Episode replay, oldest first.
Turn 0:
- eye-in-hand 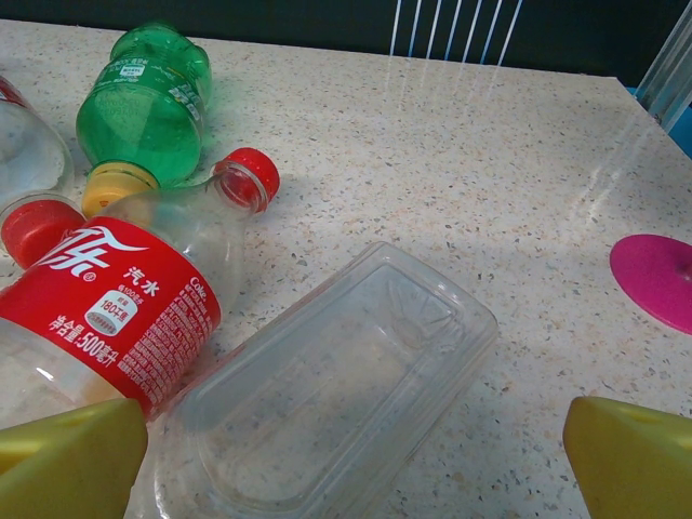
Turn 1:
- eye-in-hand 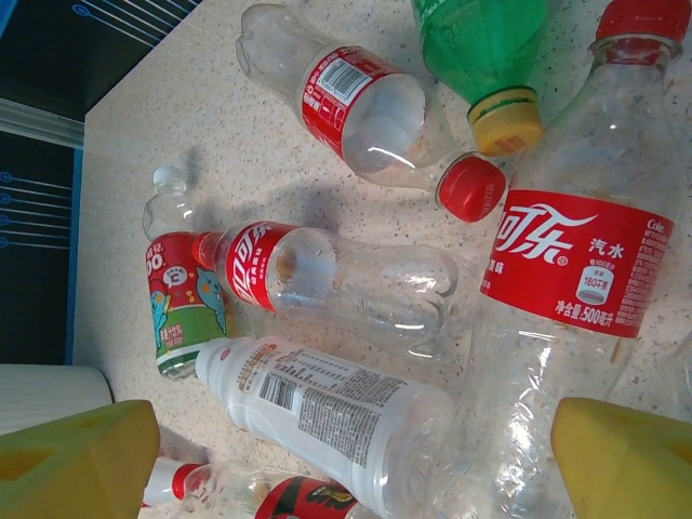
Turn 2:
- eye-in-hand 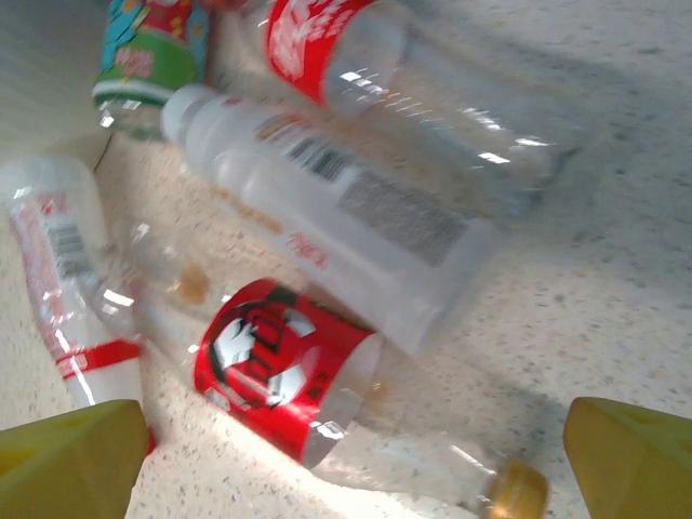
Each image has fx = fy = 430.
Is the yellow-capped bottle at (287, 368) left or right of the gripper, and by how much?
left by 27 mm
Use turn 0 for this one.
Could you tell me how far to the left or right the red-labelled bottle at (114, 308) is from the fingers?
left by 71 mm
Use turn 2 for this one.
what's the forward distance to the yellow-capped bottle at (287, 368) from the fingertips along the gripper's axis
~71 mm
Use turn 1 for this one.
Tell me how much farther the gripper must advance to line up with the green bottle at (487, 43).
~151 mm
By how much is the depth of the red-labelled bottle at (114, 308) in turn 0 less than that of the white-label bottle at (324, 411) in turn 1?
94 mm
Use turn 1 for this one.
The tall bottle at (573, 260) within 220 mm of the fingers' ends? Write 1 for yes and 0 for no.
1
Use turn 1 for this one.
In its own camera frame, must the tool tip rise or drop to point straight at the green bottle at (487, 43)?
up
